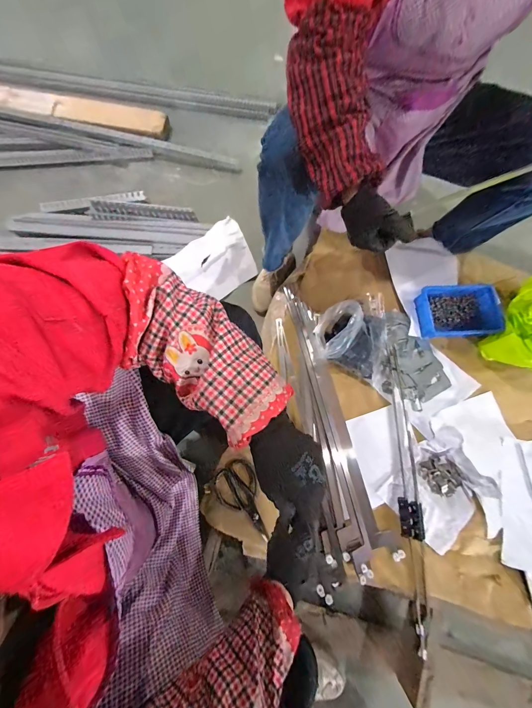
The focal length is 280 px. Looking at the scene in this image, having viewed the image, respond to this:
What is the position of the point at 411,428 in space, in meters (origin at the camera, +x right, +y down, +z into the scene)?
(0.364, 0.187, 0.692)

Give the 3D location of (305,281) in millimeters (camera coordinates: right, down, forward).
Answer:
(108, -199, 756)

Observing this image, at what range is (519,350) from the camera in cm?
65.5

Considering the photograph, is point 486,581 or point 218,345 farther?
point 486,581

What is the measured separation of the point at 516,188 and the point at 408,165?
226mm

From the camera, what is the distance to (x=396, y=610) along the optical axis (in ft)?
2.265

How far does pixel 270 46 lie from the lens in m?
1.091

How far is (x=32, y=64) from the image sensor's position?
0.943 metres

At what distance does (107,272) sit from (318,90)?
0.392 metres

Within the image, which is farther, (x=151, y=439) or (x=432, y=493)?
(x=432, y=493)

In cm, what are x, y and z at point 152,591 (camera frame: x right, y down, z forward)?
(-16.9, 35.3, 41.0)

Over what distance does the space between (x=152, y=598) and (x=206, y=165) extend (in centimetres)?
114.1

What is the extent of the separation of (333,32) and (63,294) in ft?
1.573

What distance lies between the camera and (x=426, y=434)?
26.71 inches

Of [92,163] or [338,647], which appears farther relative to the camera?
[92,163]

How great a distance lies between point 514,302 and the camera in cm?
71.0

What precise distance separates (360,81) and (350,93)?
0.019m

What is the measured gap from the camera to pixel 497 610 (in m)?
0.596

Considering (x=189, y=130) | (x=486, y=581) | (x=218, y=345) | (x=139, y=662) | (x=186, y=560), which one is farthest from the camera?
(x=189, y=130)

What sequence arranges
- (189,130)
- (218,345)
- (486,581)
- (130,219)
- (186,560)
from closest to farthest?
(218,345) < (186,560) < (486,581) < (130,219) < (189,130)

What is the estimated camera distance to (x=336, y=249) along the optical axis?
2.683ft

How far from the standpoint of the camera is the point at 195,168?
94.8 centimetres

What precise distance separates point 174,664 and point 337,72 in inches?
32.29
